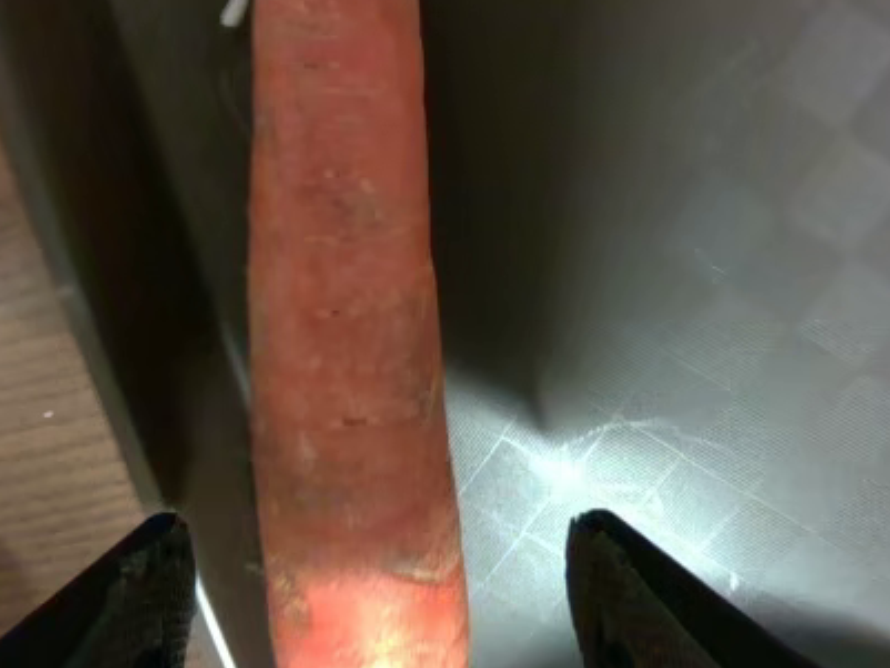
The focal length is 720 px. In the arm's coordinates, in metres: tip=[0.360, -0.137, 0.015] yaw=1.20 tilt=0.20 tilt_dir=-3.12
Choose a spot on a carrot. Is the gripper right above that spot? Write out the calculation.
Carrot: pixel (367, 606)
Going straight down, the gripper lands at: (373, 548)
Error right in the image ~ -0.001 m
Error up in the image ~ -0.007 m
Image right, in the arm's axes = (cos(yaw), sin(yaw)) = (cos(1.20), sin(1.20)) = (0.362, 0.932)
Image up, in the arm's axes = (-sin(yaw), cos(yaw)) = (-0.932, 0.362)
Move = error right * image right + error up * image up = -0.001 * (0.362, 0.932) + (-0.007) * (-0.932, 0.362) = (0.006, -0.003) m
Goal = tip + move = (0.360, -0.137) + (0.006, -0.003) = (0.366, -0.140) m
Distance to move = sqrt(0.006**2 + (-0.003)**2) = 0.007 m
Lined up (within 0.02 m)? 0.007 < 0.02, so yes
